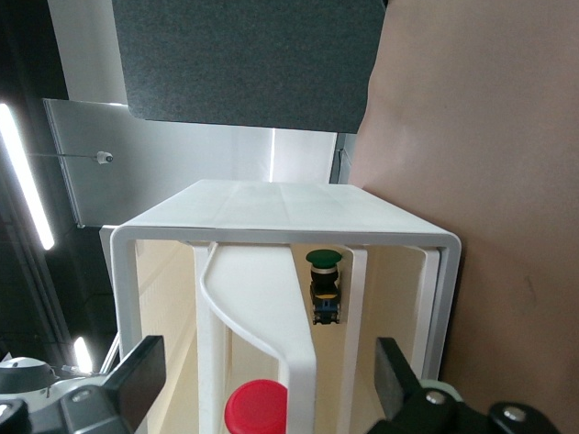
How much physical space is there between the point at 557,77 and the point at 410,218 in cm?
16.9

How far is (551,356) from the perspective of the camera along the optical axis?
0.684ft

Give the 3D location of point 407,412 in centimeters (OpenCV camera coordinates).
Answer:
(3.3, 5.4, 9.7)

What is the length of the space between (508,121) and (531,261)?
4.11 inches

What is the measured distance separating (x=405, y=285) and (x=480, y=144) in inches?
5.73

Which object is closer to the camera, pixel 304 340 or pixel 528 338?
pixel 304 340

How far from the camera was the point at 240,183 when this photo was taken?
576 millimetres

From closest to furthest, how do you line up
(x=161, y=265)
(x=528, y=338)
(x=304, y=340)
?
(x=304, y=340), (x=528, y=338), (x=161, y=265)

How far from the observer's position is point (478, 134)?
297 mm

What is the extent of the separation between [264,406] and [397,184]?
34.9cm

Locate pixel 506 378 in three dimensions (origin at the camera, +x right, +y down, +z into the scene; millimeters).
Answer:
(152, 113, 244)

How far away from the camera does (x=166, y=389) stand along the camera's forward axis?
1.395ft

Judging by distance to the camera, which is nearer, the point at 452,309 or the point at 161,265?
the point at 452,309

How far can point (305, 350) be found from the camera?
173 millimetres

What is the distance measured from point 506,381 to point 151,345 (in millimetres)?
241

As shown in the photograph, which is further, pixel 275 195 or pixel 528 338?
pixel 275 195

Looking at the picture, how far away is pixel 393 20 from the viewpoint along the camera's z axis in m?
0.53

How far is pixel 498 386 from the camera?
9.93 inches

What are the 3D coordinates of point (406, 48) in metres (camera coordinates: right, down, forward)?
(0.155, -0.223, 0.469)

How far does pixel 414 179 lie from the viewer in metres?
0.42

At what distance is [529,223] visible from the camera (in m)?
0.23

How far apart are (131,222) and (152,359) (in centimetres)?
17.3

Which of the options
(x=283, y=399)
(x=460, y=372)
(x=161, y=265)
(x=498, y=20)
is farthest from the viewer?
(x=161, y=265)
